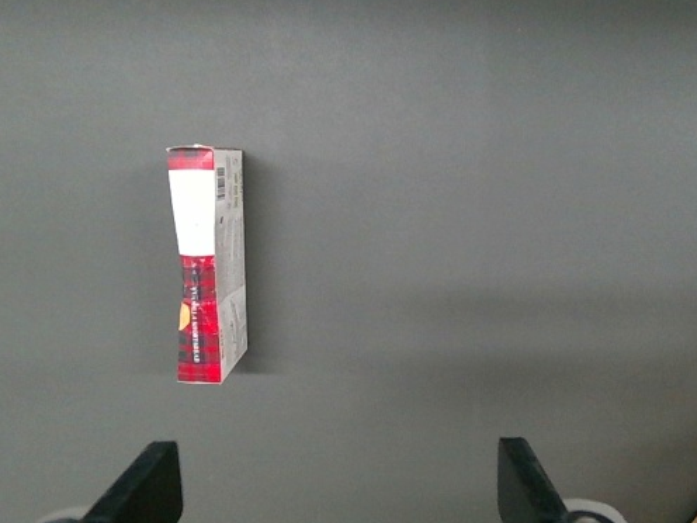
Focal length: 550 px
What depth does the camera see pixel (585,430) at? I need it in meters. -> Pixel (585,430) sits about 0.572 m away.
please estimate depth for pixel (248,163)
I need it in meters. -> Depth: 0.533 m.
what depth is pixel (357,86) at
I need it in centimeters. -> Somewhere near 51.6 cm.
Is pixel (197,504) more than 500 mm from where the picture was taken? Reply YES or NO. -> YES
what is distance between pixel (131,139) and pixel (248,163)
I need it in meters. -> Looks like 0.113 m.
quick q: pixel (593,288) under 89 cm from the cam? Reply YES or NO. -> YES
